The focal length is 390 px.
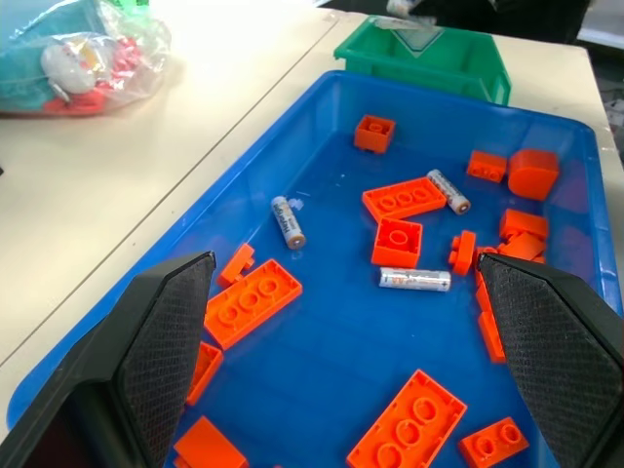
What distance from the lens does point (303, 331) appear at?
237 mm

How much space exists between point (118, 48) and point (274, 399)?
394 mm

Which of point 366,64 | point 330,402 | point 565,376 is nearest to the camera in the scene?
point 565,376

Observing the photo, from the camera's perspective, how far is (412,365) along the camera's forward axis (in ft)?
0.73

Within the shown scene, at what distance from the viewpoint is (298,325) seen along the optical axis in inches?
9.43

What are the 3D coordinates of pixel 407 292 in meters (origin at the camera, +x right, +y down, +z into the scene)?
(0.064, 0.037, 0.258)

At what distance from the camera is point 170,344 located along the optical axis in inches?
2.88

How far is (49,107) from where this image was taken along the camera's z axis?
378 millimetres

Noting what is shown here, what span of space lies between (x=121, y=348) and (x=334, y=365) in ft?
0.58

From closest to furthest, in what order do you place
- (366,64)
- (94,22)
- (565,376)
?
(565,376) → (366,64) → (94,22)

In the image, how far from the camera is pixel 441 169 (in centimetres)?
34.9

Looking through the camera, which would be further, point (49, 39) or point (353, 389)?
point (49, 39)

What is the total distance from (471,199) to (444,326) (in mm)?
130

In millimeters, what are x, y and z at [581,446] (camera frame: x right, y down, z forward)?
(45, 35, 64)

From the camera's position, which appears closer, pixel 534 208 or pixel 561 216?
pixel 561 216

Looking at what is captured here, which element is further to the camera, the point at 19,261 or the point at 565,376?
the point at 19,261

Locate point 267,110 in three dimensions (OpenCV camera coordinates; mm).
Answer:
(-48, -140, 424)

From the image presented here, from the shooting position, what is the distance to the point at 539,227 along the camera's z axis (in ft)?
0.93

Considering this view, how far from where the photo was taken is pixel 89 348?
6.1cm

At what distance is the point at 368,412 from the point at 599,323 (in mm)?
163

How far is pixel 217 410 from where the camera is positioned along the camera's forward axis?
0.670 ft

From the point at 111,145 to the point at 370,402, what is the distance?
13.22 inches

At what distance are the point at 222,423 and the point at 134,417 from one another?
0.16 meters
